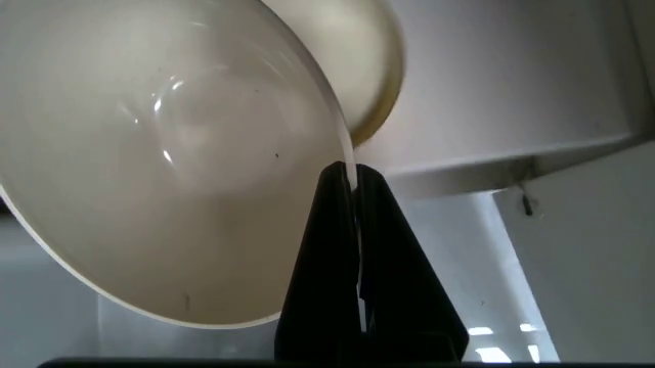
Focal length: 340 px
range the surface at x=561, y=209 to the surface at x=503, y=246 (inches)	11.5
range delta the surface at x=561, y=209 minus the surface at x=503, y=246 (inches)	-10.4
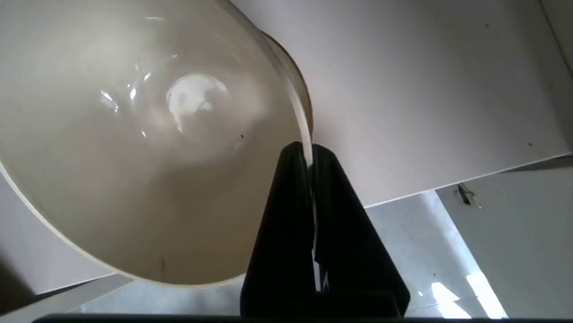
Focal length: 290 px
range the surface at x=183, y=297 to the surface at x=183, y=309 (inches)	1.5
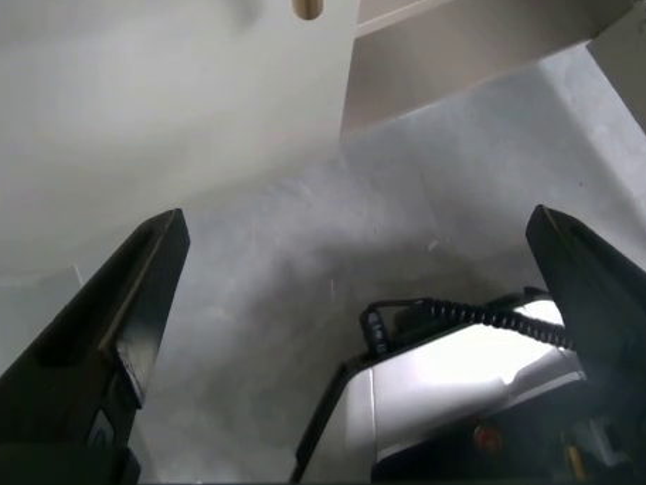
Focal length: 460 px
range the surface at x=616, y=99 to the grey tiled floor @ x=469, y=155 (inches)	10.4
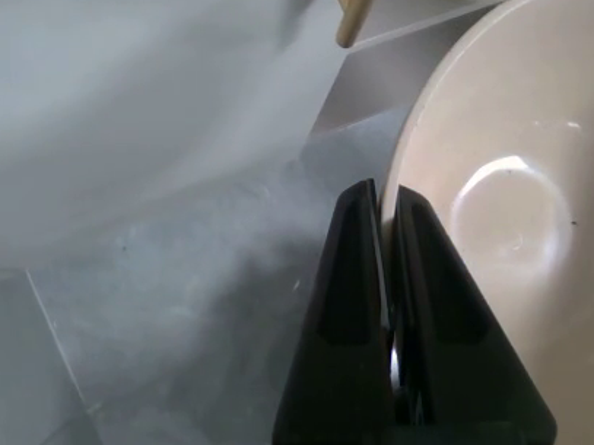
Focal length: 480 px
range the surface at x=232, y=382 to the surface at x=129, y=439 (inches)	6.9
